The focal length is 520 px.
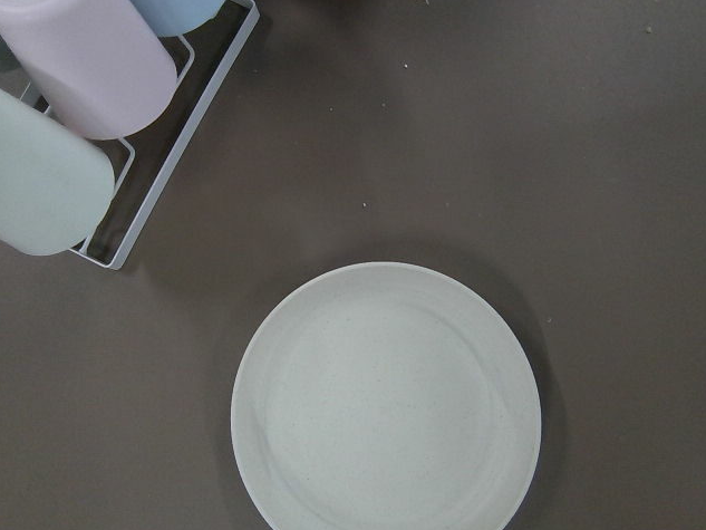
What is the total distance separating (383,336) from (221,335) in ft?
0.385

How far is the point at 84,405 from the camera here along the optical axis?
1.233ft

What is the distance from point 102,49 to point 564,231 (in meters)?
0.311

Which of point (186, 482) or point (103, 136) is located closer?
point (103, 136)

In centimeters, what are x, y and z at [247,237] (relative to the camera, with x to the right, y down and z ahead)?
(-7.9, -2.1, 38.7)

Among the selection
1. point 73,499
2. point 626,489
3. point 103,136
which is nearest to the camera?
point 103,136

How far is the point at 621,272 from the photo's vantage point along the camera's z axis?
0.364 metres

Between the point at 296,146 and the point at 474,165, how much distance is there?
0.440 feet

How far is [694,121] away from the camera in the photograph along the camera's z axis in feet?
1.233

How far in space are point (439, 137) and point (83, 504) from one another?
0.369 meters

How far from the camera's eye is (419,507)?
347mm

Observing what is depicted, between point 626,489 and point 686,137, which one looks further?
point 686,137

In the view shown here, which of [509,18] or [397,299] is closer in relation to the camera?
[397,299]

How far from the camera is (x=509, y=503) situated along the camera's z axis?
0.331 m

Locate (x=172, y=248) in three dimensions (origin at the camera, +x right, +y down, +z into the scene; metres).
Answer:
(-0.135, -0.013, 0.389)

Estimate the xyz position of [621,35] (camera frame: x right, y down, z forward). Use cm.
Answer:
(20.2, -17.3, 38.9)

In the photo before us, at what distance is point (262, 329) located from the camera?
348mm

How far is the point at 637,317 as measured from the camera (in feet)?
1.176

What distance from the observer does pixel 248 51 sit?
0.408 m

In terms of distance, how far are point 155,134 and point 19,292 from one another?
158 mm

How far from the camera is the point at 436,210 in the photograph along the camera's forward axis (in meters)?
0.379

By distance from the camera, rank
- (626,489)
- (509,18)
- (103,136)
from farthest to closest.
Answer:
(509,18) > (626,489) > (103,136)

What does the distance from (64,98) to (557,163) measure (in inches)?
12.62
